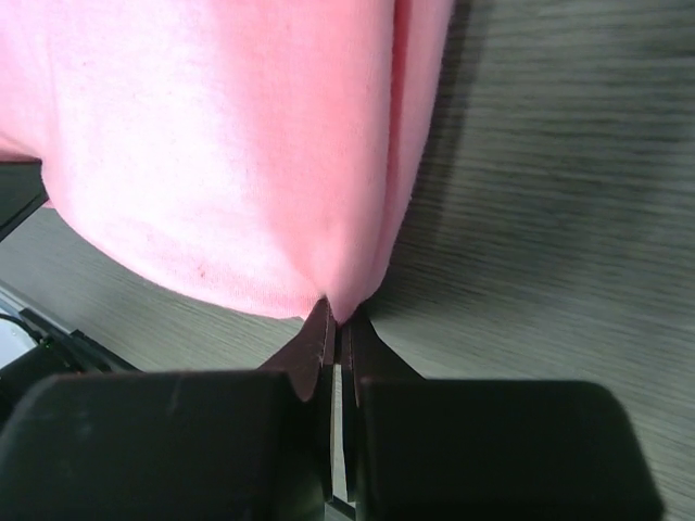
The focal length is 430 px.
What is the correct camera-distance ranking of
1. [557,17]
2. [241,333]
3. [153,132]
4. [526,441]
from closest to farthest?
[526,441] → [557,17] → [153,132] → [241,333]

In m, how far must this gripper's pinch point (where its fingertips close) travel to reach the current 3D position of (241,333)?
0.084

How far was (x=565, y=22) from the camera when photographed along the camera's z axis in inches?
2.87

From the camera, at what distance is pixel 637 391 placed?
0.104 metres

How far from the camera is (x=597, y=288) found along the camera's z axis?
95mm

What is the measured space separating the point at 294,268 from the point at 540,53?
91mm

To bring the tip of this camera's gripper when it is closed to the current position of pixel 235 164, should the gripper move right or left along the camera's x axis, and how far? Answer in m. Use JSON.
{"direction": "left", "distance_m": 0.032}

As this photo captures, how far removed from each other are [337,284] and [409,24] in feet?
0.231

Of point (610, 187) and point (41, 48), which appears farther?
point (41, 48)

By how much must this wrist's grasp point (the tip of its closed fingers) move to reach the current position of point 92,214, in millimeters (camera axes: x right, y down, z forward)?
(-108, -38, 32)

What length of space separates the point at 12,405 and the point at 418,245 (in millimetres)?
503

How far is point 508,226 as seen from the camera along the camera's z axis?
100 mm

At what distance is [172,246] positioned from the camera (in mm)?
166

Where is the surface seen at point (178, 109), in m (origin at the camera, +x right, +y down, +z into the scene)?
(-0.053, -0.047, 0.132)

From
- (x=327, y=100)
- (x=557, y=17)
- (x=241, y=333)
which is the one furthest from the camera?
(x=241, y=333)

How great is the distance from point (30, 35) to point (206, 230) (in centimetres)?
10.2

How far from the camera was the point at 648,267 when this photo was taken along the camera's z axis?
0.087 metres

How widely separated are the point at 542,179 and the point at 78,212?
7.37 inches

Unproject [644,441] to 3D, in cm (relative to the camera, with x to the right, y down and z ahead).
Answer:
(7.7, 4.7, 11.0)

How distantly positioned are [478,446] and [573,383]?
0.034ft

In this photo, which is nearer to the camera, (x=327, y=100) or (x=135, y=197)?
(x=327, y=100)

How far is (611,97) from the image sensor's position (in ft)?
0.246

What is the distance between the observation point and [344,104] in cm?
9.9

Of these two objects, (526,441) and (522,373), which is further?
(522,373)

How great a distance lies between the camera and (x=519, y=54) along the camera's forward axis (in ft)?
0.261

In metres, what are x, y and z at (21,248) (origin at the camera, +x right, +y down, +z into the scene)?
(-0.295, -0.011, 0.378)

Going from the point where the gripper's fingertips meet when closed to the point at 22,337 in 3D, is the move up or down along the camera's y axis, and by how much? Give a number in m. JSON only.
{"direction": "down", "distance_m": 0.083}
